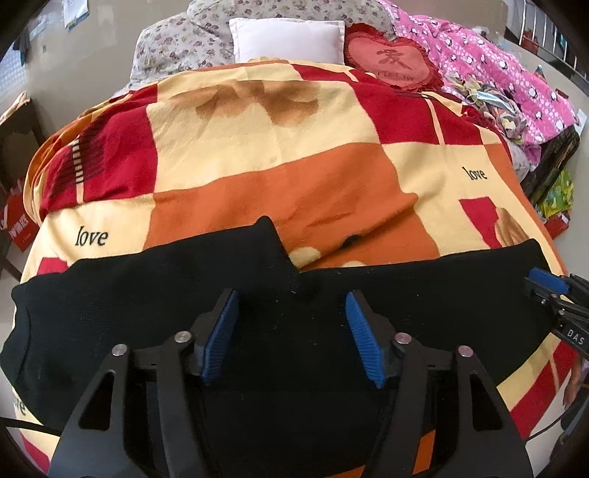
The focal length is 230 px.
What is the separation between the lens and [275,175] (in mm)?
206

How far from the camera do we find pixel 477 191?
9.17 inches

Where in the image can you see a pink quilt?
(497, 66)

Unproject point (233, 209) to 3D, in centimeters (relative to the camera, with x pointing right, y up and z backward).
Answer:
(-4.9, 2.6, -18.6)

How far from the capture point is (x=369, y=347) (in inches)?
3.20

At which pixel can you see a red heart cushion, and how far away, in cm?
[390,62], 57.2 cm

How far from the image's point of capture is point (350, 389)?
0.105 metres

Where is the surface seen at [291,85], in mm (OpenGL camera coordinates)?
(0, 182, -222)

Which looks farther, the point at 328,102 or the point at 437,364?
the point at 328,102

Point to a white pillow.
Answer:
(287, 40)

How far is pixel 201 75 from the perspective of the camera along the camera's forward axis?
294mm

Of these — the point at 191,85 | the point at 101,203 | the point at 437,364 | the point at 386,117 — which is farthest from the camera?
the point at 191,85

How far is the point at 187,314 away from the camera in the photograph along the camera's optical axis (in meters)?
0.118

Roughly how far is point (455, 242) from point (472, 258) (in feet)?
0.086

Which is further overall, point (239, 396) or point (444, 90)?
point (444, 90)

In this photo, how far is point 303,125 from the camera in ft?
0.746

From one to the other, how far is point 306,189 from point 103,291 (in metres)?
0.180

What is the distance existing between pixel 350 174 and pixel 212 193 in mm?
129

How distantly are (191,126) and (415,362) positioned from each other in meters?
0.278

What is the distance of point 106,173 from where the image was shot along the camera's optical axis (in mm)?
201
